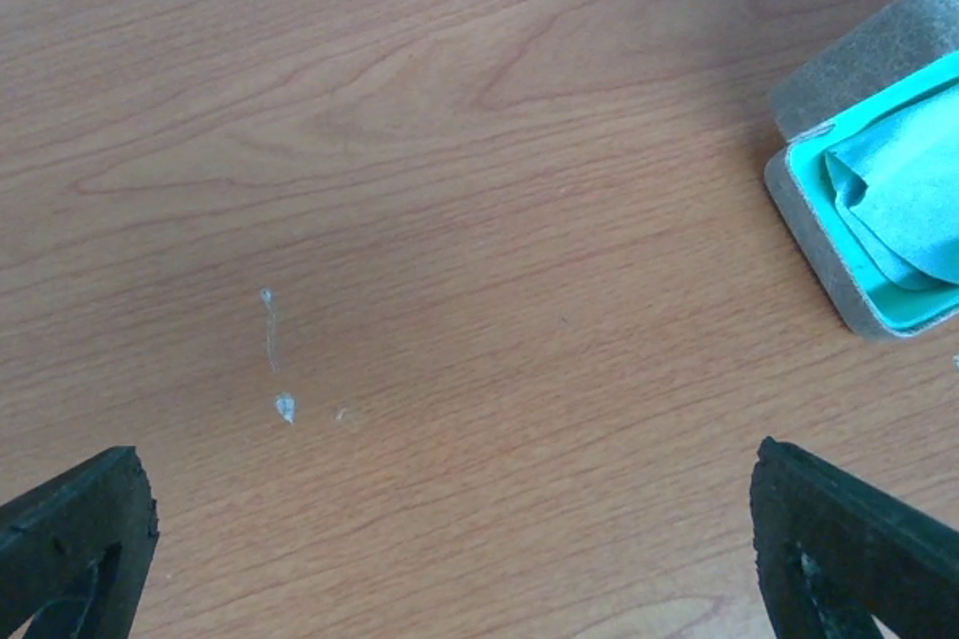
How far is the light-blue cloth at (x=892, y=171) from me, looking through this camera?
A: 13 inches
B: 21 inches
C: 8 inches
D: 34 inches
C
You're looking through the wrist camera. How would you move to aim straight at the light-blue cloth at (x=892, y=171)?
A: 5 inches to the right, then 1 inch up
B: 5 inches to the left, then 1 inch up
A
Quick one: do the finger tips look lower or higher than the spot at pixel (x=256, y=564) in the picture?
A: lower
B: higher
B
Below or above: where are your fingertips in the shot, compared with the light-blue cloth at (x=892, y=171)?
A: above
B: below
B
